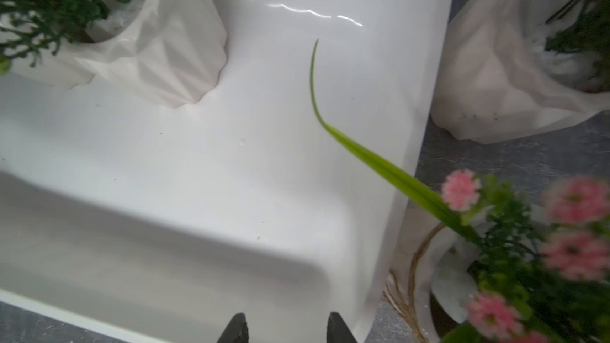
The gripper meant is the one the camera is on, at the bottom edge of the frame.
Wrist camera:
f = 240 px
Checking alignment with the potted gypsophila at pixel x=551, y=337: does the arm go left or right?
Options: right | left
right
